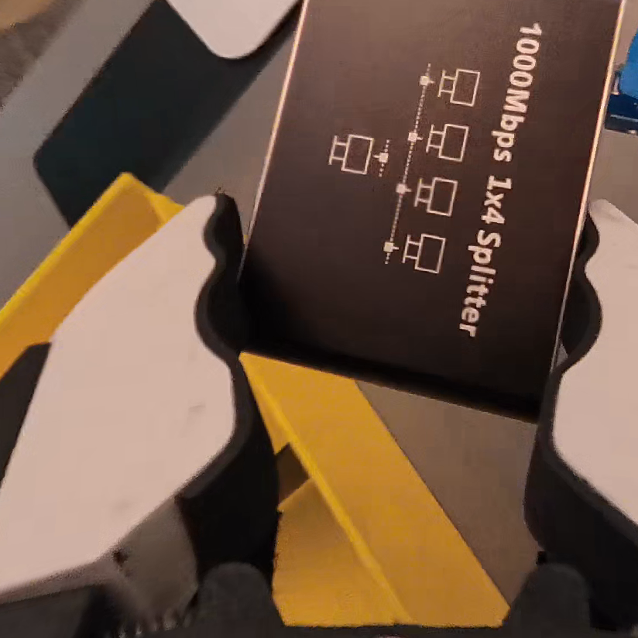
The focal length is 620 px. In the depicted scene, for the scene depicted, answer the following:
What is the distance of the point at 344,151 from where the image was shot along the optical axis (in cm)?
11.8

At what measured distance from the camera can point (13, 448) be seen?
0.082m

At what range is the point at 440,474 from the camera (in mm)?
322

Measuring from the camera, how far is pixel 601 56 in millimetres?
103

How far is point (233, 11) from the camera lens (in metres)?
0.399

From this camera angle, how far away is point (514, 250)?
0.354 feet

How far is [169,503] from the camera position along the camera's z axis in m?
0.073

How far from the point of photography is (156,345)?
0.093 metres
